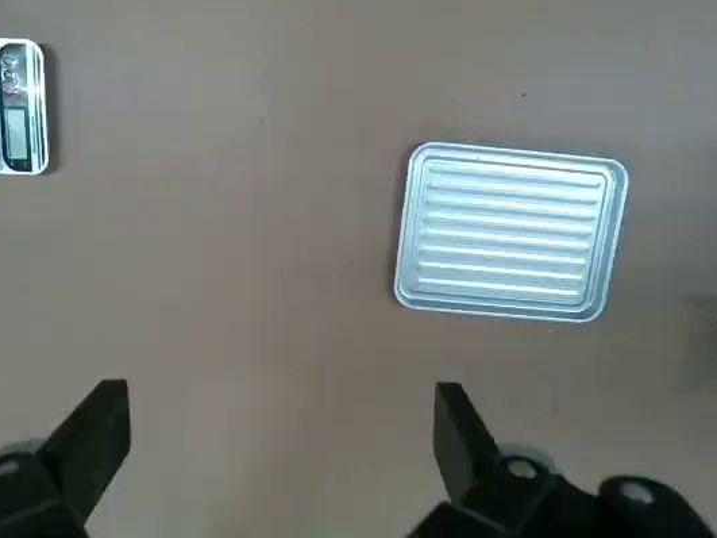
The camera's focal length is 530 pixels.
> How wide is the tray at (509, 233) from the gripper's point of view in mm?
Roughly 257 millimeters
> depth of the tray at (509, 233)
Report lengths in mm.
Roughly 621 millimeters
